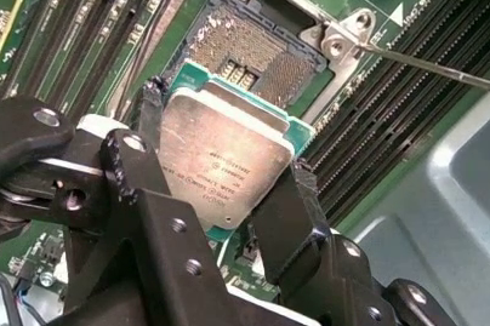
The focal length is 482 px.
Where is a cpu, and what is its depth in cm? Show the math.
Position in the image: (224, 161)
Endpoints: (166, 104), (268, 188)
Size in pixels = √((268 − 166)² + (188 − 104)²) = 132 px
Physical size ≈ 4.0 cm
Distance = focal length × physical size / size in pixels = 482 × 4.0 / 132 = 14.6 cm
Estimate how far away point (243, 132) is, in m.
0.14
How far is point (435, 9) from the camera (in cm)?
17.1
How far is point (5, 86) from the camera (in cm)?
18.5
